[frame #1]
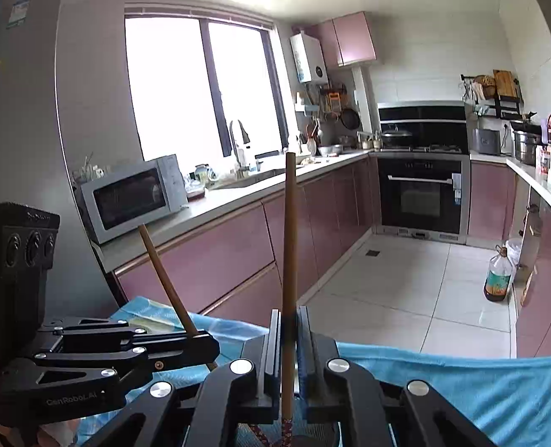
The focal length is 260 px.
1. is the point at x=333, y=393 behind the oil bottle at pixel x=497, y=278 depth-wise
no
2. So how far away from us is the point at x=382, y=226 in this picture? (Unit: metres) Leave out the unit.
2.32
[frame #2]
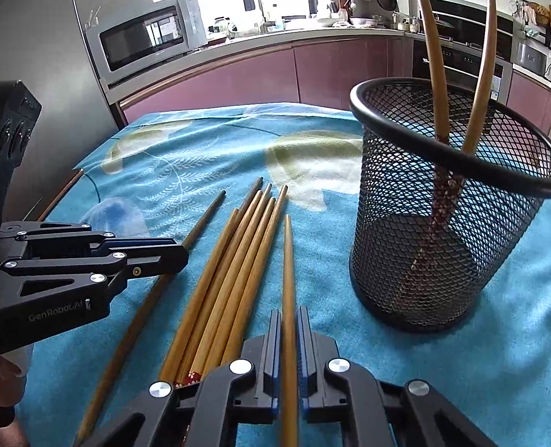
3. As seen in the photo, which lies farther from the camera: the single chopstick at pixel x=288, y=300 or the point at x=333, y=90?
point at x=333, y=90
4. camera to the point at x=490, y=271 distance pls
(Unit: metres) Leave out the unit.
0.07
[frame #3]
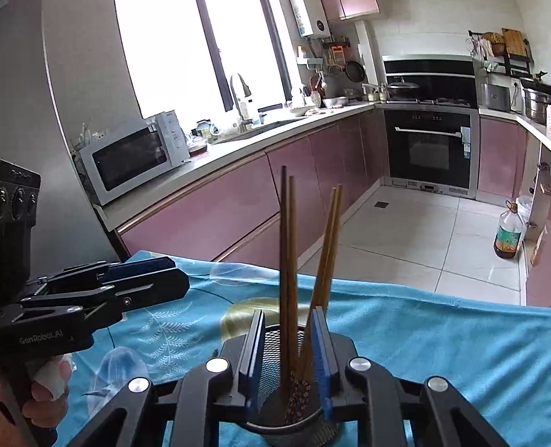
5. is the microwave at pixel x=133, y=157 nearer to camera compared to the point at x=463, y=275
yes
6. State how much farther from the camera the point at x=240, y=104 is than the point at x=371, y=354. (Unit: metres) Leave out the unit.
1.36
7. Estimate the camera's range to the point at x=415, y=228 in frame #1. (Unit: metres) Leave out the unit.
2.11
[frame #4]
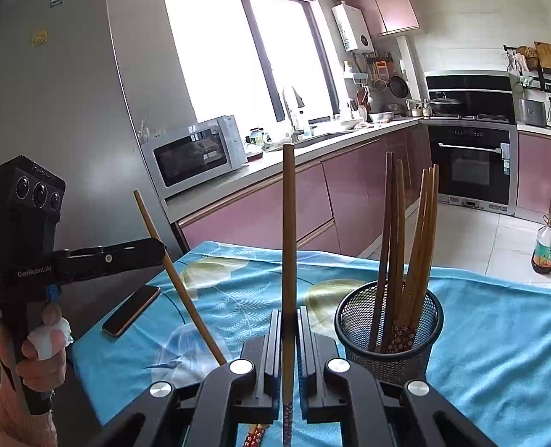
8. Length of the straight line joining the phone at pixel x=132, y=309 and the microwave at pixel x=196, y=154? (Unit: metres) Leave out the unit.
0.72
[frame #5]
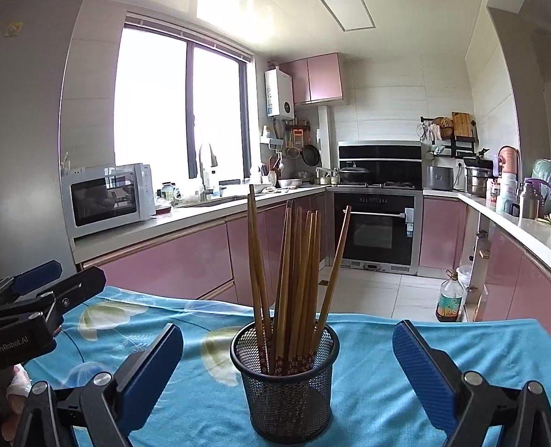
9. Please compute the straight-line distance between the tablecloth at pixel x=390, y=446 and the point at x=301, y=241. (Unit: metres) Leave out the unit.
0.22
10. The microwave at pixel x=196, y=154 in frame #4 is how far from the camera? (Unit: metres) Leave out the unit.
1.01
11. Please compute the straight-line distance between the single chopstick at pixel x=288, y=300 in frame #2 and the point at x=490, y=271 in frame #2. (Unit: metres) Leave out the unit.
0.10
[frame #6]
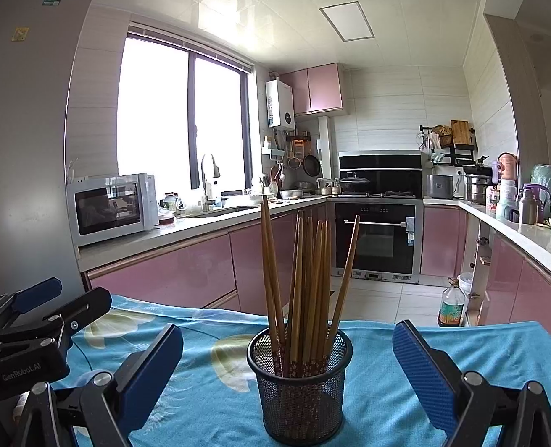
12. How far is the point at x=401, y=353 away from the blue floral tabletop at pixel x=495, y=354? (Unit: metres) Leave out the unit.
0.31
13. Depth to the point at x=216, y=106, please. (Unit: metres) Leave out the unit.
2.17
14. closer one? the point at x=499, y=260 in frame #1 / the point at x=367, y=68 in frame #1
point at x=499, y=260 in frame #1
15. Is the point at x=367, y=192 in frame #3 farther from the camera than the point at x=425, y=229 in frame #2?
yes
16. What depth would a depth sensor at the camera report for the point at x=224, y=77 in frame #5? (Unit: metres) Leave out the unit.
2.17
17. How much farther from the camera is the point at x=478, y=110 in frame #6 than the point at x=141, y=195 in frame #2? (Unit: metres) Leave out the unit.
1.52
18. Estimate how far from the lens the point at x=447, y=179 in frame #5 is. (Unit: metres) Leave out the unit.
1.90
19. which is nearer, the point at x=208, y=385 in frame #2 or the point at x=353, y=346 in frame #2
point at x=208, y=385 in frame #2
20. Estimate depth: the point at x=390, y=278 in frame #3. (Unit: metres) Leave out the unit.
1.29
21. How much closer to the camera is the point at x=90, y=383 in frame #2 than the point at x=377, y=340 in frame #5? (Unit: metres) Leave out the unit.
0.20
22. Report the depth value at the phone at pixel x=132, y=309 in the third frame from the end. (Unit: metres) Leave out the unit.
0.46
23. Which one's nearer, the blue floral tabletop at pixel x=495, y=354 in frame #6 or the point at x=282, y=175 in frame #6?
blue floral tabletop at pixel x=495, y=354 in frame #6
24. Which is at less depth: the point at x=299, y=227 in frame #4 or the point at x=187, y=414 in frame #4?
point at x=187, y=414 in frame #4
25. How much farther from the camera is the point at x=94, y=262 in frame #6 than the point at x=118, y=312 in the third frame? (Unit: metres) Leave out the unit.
0.57
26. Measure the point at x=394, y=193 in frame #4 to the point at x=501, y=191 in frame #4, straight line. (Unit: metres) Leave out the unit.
2.24
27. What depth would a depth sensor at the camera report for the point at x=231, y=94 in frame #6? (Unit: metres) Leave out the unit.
2.34
